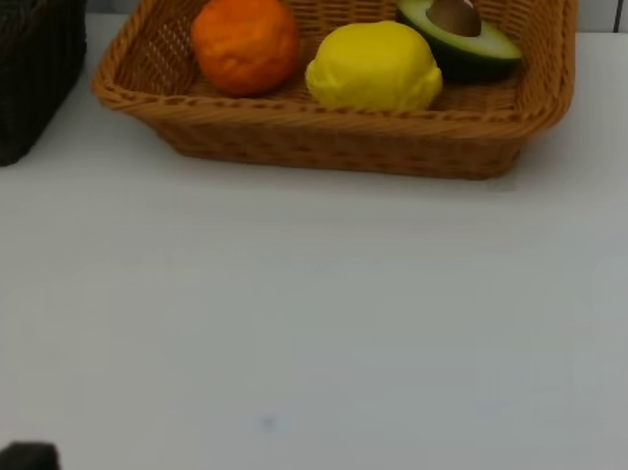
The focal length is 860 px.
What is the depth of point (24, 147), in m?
0.586
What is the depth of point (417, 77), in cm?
54.1
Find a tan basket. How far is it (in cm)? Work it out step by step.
Pixel: (342, 144)
Endpoints: (102, 54), (576, 69)
Apparent size = √((576 - 102)² + (69 - 54)²) = 474 px
Real size ≈ 29.8 cm
Distance from the camera = focal length · real size / apparent size = 860 · 29.8 / 474 = 54.1 cm
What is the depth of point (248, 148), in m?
0.550
